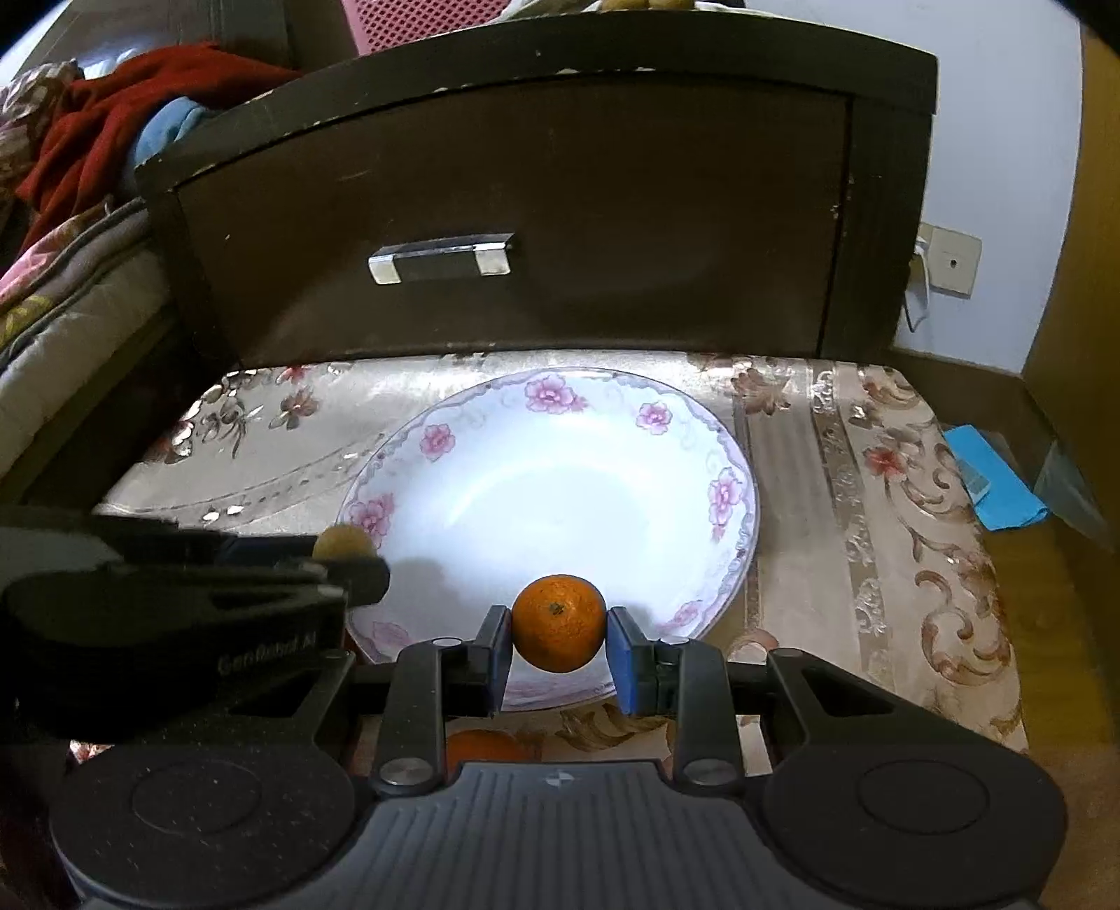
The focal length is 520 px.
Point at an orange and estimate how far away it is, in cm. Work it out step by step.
Position in the image: (558, 621)
Edge pixels: (558, 575), (558, 673)
Apparent size = 673 − 575 = 98 px
Physical size ≈ 2.7 cm
Depth = focal length × physical size / apparent size = 520 × 2.7 / 98 = 14.3 cm
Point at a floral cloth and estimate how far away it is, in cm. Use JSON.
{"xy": [876, 505], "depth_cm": 21.7}
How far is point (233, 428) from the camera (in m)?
0.333
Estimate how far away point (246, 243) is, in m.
0.290
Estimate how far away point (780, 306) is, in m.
0.260
